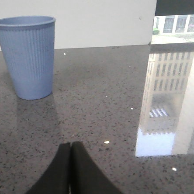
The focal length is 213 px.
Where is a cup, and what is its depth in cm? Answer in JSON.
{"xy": [26, 57], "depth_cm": 27.7}
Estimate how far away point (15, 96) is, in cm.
33.0
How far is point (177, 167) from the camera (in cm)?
19.5
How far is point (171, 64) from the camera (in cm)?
43.1
